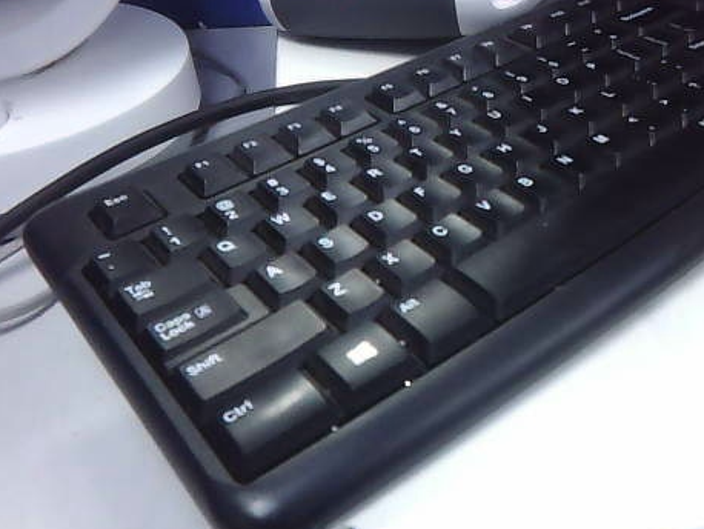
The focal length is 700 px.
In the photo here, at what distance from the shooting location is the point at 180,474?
6.60 inches

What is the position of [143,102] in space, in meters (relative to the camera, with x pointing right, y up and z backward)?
(-0.108, 0.084, -0.372)

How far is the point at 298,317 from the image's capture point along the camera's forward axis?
0.623 feet

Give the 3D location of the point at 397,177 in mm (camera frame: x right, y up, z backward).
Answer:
(15, 29, -234)

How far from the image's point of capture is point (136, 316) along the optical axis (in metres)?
0.197

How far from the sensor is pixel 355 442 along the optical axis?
16.3 centimetres

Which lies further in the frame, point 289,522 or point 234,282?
point 234,282

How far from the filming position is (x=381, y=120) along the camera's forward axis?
269mm

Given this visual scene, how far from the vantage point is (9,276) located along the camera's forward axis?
34.7 cm

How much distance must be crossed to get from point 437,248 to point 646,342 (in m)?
0.067

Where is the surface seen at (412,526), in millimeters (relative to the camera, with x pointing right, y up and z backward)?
(14, -61, -162)

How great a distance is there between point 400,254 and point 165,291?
6.8cm

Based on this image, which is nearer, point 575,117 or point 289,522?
point 289,522

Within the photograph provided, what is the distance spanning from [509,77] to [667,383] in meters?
0.145

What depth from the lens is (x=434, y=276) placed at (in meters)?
0.196

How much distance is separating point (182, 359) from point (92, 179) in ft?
0.613

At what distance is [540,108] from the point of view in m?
0.259

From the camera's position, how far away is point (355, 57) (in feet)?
1.244

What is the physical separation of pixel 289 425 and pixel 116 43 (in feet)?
1.090

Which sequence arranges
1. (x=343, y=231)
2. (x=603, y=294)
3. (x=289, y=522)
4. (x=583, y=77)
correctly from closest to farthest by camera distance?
(x=289, y=522) < (x=603, y=294) < (x=343, y=231) < (x=583, y=77)

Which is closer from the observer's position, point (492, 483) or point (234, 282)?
point (492, 483)

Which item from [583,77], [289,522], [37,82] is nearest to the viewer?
[289,522]

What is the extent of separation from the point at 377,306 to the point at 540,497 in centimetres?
6.3
